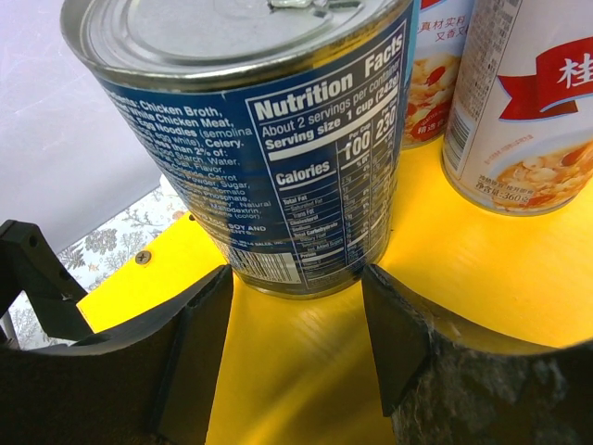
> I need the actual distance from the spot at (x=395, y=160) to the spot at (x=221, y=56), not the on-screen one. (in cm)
around 6.4 cm
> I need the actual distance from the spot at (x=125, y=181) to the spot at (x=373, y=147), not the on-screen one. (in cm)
around 70.0 cm
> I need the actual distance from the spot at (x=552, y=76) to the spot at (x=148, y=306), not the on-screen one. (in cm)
around 17.5 cm
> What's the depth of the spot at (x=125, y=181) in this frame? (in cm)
around 69.2 cm
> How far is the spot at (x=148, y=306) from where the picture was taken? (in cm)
around 16.4 cm
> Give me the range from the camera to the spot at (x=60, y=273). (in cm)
around 25.3 cm
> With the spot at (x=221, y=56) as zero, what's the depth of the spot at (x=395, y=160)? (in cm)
around 4.6 cm
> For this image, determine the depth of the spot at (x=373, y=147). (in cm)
around 9.1 cm
